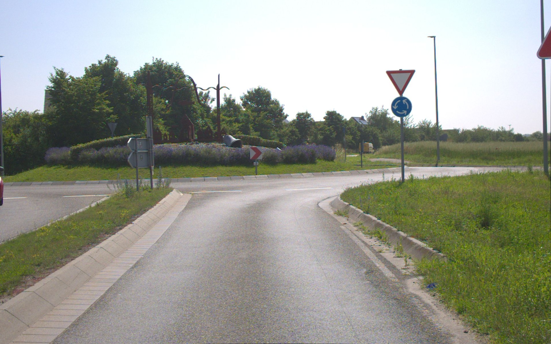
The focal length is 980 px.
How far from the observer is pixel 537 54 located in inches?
304

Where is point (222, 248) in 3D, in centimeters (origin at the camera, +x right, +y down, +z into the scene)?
(-68, 106, 1309)

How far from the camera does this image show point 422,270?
34.8 ft

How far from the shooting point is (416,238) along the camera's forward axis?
13644 millimetres

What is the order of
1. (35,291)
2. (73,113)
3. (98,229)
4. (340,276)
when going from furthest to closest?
(73,113) → (98,229) → (340,276) → (35,291)

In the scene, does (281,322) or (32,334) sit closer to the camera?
(32,334)

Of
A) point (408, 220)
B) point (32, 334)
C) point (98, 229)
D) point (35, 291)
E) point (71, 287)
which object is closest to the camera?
point (32, 334)

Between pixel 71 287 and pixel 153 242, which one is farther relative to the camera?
pixel 153 242

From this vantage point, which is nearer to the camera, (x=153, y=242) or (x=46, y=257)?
(x=46, y=257)

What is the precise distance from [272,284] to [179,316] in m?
2.12

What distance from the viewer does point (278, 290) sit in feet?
30.0

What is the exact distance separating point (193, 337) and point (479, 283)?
3.15 metres

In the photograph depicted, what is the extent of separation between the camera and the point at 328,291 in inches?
358

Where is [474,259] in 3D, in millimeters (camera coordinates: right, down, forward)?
(2038, 915, 9989)

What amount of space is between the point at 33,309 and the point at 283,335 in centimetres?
225

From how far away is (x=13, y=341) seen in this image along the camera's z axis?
648 cm

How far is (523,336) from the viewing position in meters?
6.92

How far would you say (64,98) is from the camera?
2949 inches

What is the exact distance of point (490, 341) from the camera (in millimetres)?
6629

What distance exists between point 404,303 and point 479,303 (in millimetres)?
614

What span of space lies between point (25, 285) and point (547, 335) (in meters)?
4.37

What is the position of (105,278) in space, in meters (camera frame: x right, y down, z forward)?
(-1.71, 1.11, 9.97)

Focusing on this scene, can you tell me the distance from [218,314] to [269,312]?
0.41 metres
